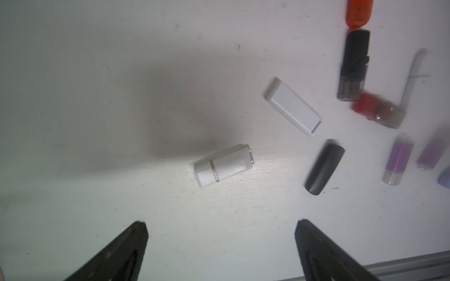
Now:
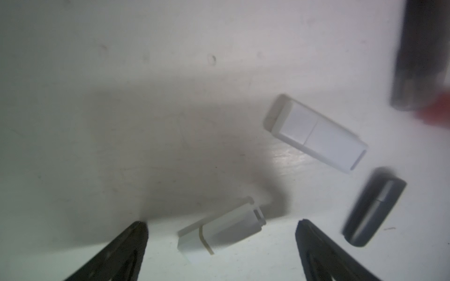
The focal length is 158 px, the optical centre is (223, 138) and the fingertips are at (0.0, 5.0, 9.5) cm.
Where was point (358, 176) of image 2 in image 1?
[317, 143]
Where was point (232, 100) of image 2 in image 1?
[246, 74]
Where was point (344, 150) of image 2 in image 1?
[307, 118]
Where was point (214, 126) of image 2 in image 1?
[232, 89]
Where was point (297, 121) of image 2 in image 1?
[282, 94]
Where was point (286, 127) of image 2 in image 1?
[275, 96]
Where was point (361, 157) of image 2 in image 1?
[318, 124]
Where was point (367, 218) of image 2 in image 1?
[320, 172]
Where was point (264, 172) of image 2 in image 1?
[258, 128]
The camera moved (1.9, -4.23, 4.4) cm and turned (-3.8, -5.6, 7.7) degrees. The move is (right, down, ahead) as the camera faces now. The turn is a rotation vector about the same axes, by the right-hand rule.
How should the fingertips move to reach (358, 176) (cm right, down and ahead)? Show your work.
In image 1: (317, 143)
Lens distortion: small
Without the rotation = (317, 143) rotated by (3.8, 5.6, -7.7) degrees = (339, 118)
Parallax in y = 118 - 176 = -58 px
Pixels from centre = 118 - 138 = -20 px
Depth = (focal length × move down - pixels from centre × move ahead) / parallax = (158 × (-4.23) - (-20) × 4.4) / (-58) = (-668.34 - (-88)) / (-58) = -580.34 / (-58) = 10.0 cm
Right of the camera ≈ 8.6 cm
Down from the camera ≈ 2.2 cm
Offset = (right, down, depth) - fingertips = (8.6, 2.2, 10.0) - (0.0, 5.0, 9.5) = (8.6, -2.8, 0.5) cm
Would the fingertips close on that exact spot? no
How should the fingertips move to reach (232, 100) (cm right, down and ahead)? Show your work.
In image 1: (246, 74)
Lens distortion: small, but non-square pixels can throw off triangulation
Estimated depth ≈ 7.9 cm
Right of the camera = (x - centre x) × depth / focal length = (232 - 223) × 7.9 / 158 = 0.5 cm
Down from the camera = (y - centre y) × depth / focal length = (100 - 138) × 7.9 / 158 = -1.9 cm
Offset = (right, down, depth) - fingertips = (0.5, -1.9, 7.9) - (0.0, 5.0, 9.5) = (0.5, -6.9, -1.6) cm
Would the fingertips close on that exact spot? no
